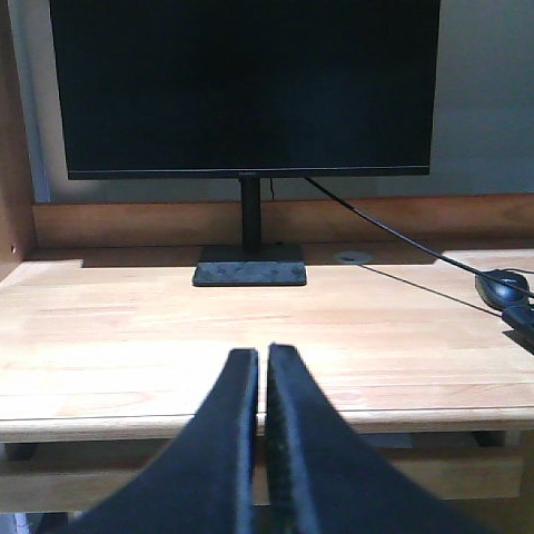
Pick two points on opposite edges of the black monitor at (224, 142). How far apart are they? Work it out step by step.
True size ≈ 53.1 cm
Edge pixels: (63, 142), (431, 142)
Size in the image = 431 - 63 = 368 px
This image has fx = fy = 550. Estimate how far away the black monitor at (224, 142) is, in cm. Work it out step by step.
Depth = focal length * true size / size in the image = 550 * 53.1 / 368 = 79.4 cm
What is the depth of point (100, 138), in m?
0.804
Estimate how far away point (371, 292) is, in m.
0.791
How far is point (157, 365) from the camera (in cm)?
60.5
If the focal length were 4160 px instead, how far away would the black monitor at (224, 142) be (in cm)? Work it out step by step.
Depth = focal length * true size / size in the image = 4160 * 53.1 / 368 = 600.3 cm
